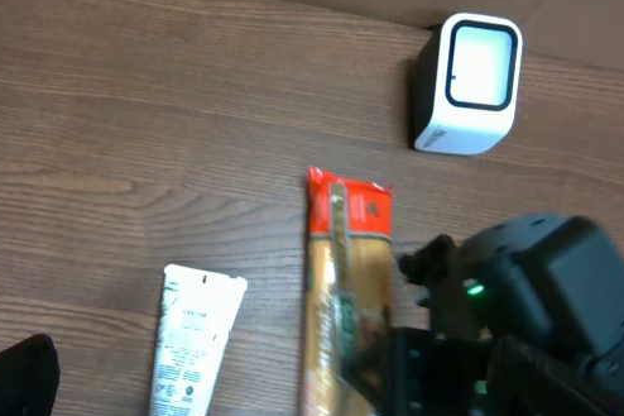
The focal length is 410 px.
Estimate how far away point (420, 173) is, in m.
0.453
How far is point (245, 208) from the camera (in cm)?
41.4
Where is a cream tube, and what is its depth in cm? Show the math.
Pixel: (202, 296)
Edge pixels: (155, 351), (222, 359)
Apparent size = √((222 - 155)² + (359 - 351)²) = 67 px
True size ≈ 5.7 cm
Depth = focal length · true size / apparent size = 410 · 5.7 / 67 = 34.9 cm
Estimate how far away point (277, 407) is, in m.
0.370
